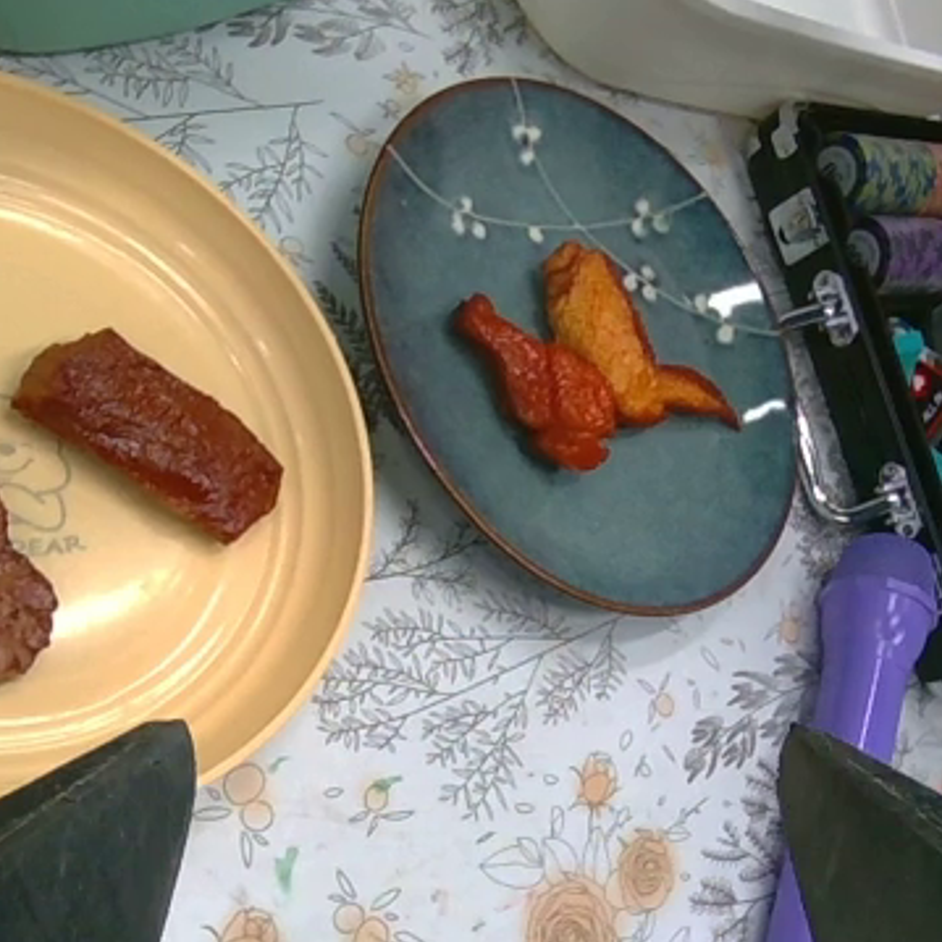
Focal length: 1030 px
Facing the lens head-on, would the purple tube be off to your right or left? left
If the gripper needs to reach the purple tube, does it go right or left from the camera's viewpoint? right
